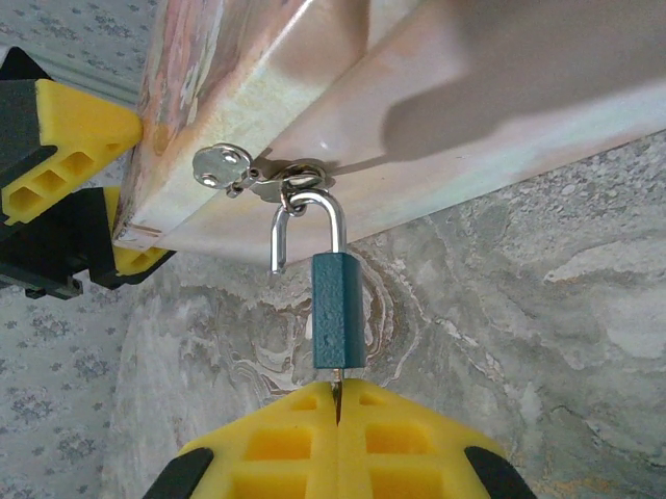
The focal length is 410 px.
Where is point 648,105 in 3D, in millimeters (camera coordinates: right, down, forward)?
(65, -30, 83)

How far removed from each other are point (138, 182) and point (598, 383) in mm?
162

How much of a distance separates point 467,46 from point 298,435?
0.238ft

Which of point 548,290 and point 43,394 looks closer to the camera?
point 548,290

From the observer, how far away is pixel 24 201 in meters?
0.162

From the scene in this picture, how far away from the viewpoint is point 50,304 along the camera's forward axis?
0.616m

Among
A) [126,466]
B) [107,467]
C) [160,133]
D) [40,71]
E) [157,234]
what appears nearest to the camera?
[160,133]

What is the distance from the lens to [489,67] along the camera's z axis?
7.2 cm

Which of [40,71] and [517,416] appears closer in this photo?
[517,416]

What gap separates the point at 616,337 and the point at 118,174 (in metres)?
0.774

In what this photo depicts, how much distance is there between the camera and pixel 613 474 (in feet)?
0.288

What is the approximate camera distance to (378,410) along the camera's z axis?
7.6 cm

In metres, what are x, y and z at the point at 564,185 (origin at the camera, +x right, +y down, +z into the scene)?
(0.061, -0.017, 0.108)

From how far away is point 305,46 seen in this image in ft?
0.213

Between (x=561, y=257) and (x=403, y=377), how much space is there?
2.62 inches

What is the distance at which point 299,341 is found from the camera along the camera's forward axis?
20.2 cm

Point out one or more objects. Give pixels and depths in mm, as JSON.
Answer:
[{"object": "round silver latch knob", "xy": [221, 164], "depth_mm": 101}, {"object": "teal padlock", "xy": [338, 313], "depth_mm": 86}, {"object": "pink storybook box", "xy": [311, 93], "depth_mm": 77}, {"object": "key", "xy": [335, 386], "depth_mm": 87}]

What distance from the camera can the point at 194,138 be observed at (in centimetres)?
9.6
